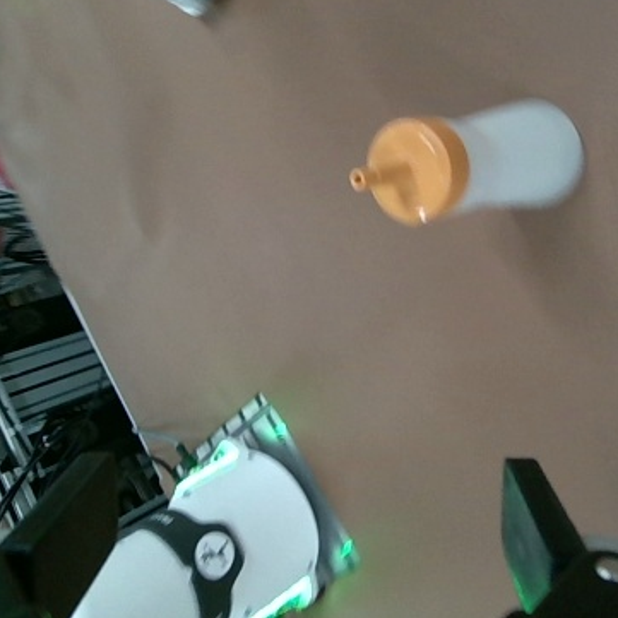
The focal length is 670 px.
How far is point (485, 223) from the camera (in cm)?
49.5
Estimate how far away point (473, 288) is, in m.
0.510
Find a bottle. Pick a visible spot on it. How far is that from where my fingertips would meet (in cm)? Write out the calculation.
Where the fingertips would meet: at (314, 471), depth ≈ 16.4 cm
Bottle: at (512, 154), depth ≈ 37.6 cm
Ahead = object depth − fingertip depth = 37.6 − 16.4 = 21.2 cm
Right of the fingertips ≈ 9.8 cm
Down from the fingertips ≈ -10.3 cm
Straight-line distance = √(ahead² + right² + down²) = √(21.2² + 9.8² + (-10.3)²) = 25.5 cm
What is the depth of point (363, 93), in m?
0.548
